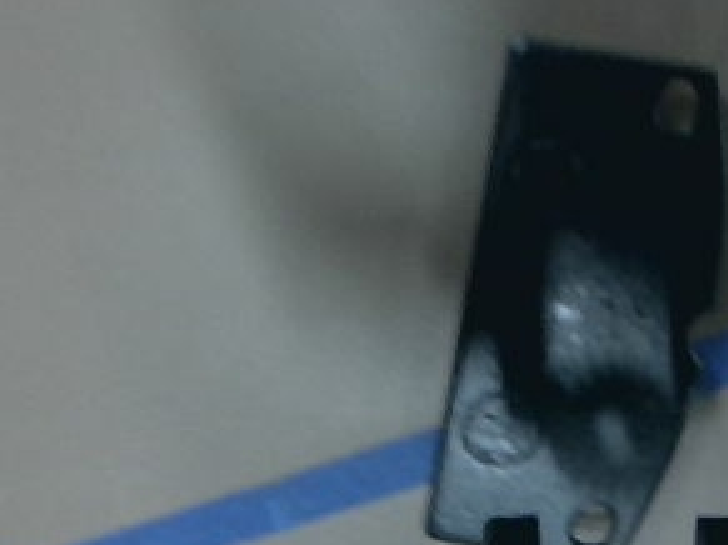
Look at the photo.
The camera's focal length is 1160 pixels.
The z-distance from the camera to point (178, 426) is nine inches.
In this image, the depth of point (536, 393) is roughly eight inches.
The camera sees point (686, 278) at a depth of seven inches.
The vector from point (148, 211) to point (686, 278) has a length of four inches.
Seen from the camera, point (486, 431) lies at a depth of eight inches.
